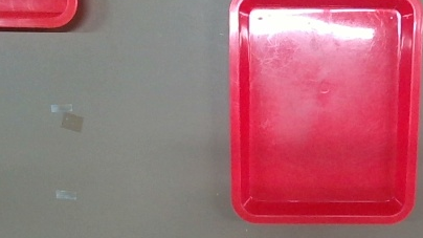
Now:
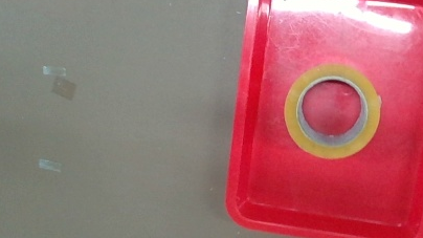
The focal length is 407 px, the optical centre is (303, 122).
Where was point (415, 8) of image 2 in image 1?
[372, 11]
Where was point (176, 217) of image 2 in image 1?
[188, 225]
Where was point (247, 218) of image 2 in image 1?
[253, 214]
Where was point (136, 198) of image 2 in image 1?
[149, 213]
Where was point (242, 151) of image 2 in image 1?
[241, 155]
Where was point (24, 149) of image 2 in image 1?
[40, 183]
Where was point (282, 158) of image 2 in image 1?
[276, 157]
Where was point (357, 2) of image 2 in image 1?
[323, 12]
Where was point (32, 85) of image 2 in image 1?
[42, 123]
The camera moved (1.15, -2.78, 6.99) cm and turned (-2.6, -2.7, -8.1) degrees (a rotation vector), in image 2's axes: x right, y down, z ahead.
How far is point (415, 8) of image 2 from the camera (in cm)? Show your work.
In image 1: (372, 11)
Lens distortion: small
With the camera's turn undone = (372, 11) rotated by (2.6, 2.7, 8.1) degrees = (410, 2)
Disparity in y = 2 - 8 = -6 px, too small to triangulate
Depth by eye ≈ 49.2 cm
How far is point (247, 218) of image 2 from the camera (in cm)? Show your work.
In image 1: (253, 214)
Lens distortion: small
With the camera's turn undone = (253, 214) rotated by (2.6, 2.7, 8.1) degrees = (262, 188)
Disparity in y = 188 - 218 = -30 px
Pixels from centre = 188 - 122 = 66 px
Depth = (focal length · move down - pixels from centre · move ahead) / disparity = (407 · (-2.78) - 66 · 6.99) / (-30) = (-1131.46 - 461.34) / (-30) = -1592.8 / (-30) = 53.1 cm
